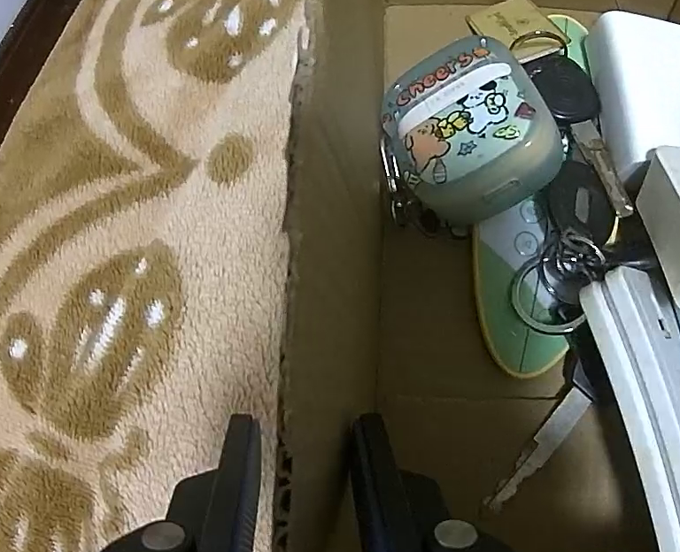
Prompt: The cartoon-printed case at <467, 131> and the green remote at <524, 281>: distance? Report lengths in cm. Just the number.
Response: 5.3

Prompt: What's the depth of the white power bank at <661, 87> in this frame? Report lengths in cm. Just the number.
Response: 16.0

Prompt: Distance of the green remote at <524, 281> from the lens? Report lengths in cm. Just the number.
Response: 17.5

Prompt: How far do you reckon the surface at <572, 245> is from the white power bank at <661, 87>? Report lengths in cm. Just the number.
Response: 6.9

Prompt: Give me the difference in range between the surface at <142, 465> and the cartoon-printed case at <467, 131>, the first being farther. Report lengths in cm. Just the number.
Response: 4.0

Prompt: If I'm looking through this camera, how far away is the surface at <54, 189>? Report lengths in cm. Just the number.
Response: 26.9

